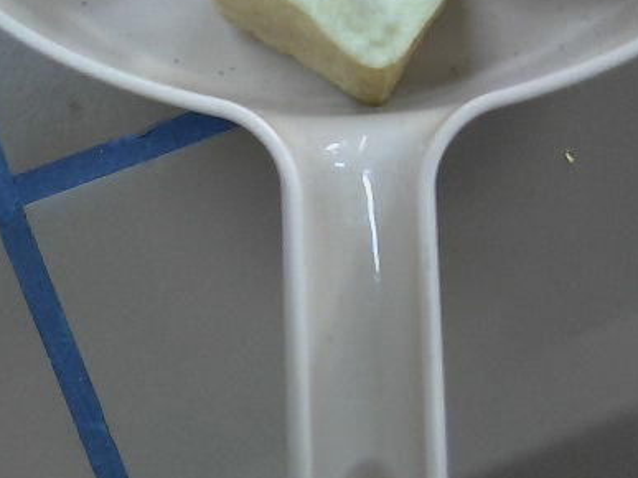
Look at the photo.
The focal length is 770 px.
From the camera's viewpoint, is pixel <43, 178> closer in than pixel <297, 264>?
No.
From the camera's viewpoint, is pixel <309, 284> closer in than pixel <175, 131>?
Yes.
From the camera's viewpoint, is pixel <567, 417> closer in than the handle @ <365, 378>?
No.
